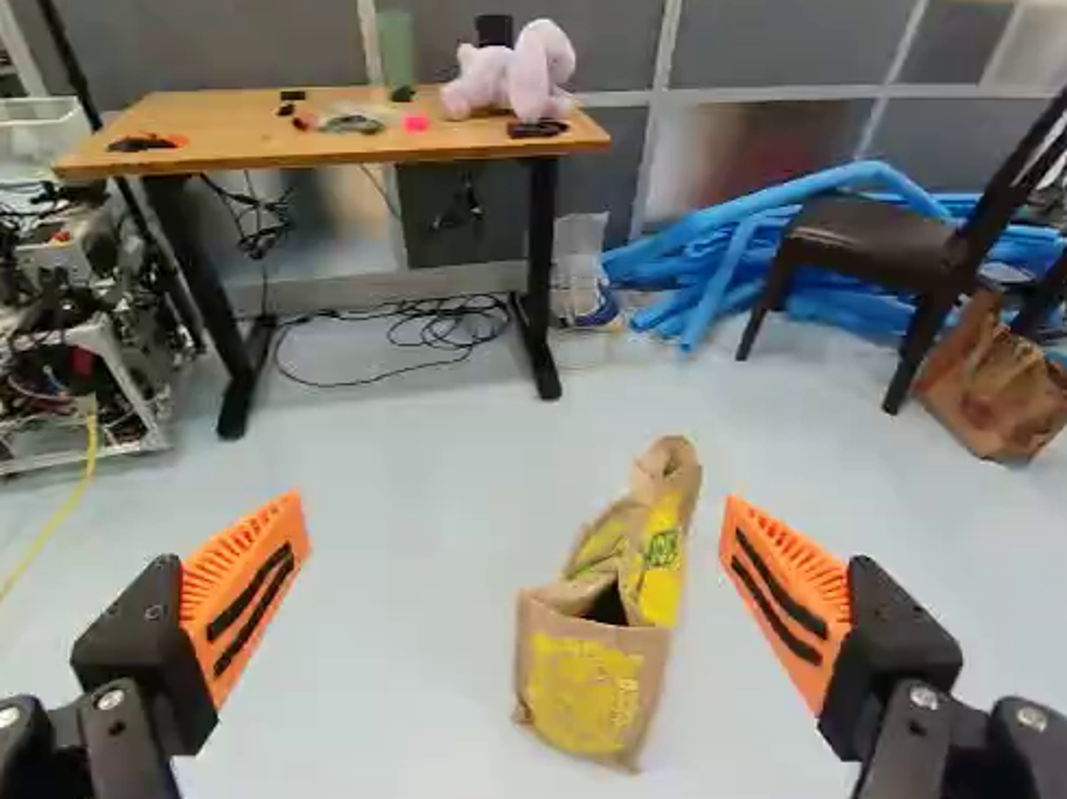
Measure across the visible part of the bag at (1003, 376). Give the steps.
Real size ≈ 28.3 cm
Edges: (950, 429), (1034, 346)
Size in pixels = √((1034 − 950)² + (429 − 346)²) = 118 px
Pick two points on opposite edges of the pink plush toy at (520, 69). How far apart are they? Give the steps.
Real size ≈ 23.2 cm
Edges: (460, 69), (571, 69)
Size in pixels = 571 − 460 = 111 px
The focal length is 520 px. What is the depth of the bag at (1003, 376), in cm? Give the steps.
Depth = focal length × real size ÷ size in pixels = 520 × 28.3 ÷ 118 = 124.7 cm
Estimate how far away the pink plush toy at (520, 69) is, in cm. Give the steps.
Depth = focal length × real size ÷ size in pixels = 520 × 23.2 ÷ 111 = 108.7 cm
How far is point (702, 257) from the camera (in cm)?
175.2
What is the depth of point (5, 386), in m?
1.198
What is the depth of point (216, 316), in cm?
129.3
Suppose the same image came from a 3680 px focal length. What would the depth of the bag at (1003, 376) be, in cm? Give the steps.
Depth = focal length × real size ÷ size in pixels = 3680 × 28.3 ÷ 118 = 882.6 cm
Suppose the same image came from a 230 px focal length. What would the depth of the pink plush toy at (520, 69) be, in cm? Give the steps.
Depth = focal length × real size ÷ size in pixels = 230 × 23.2 ÷ 111 = 48.1 cm
